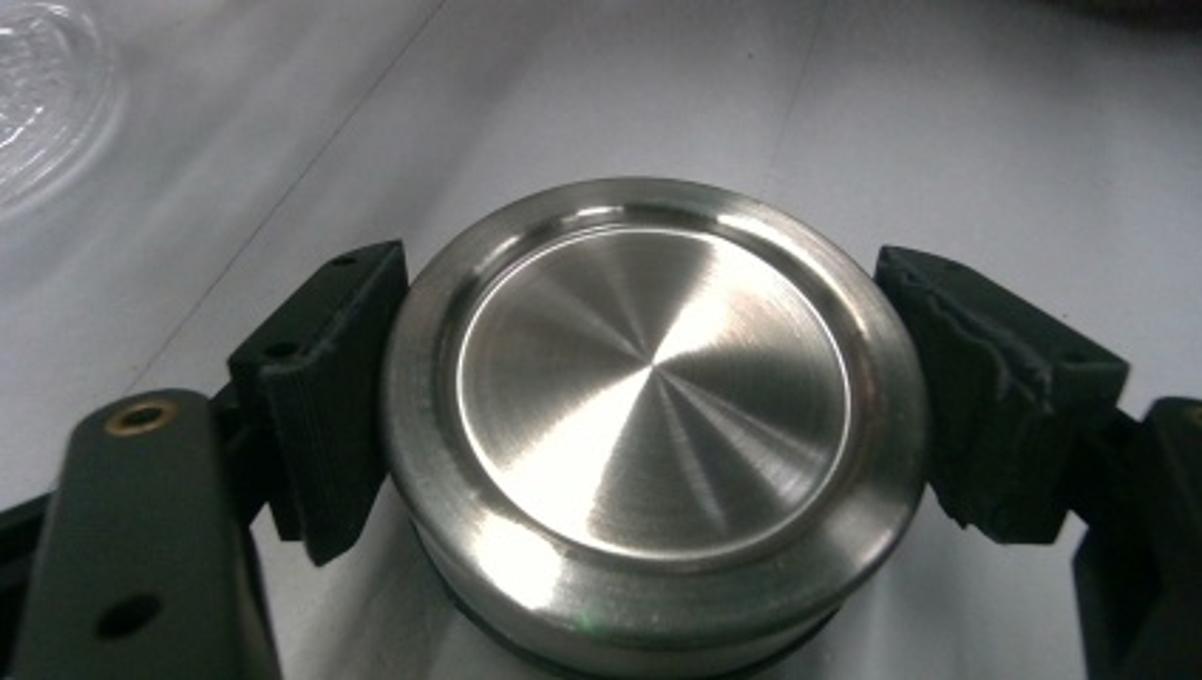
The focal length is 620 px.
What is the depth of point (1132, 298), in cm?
12.9
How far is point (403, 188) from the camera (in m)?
0.130
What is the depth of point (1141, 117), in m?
0.155
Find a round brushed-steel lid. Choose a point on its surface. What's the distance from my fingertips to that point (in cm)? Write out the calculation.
Where the fingertips would meet: at (628, 313), depth ≈ 10.8 cm
Round brushed-steel lid: at (656, 400), depth ≈ 7.8 cm
Ahead = object depth − fingertip depth = 7.8 − 10.8 = -3.0 cm
Right of the fingertips ≈ 0.2 cm
Down from the fingertips ≈ 1.2 cm
Total distance = √(ahead² + right² + down²) = √((-3.0)² + 0.2² + 1.2²) = 3.2 cm
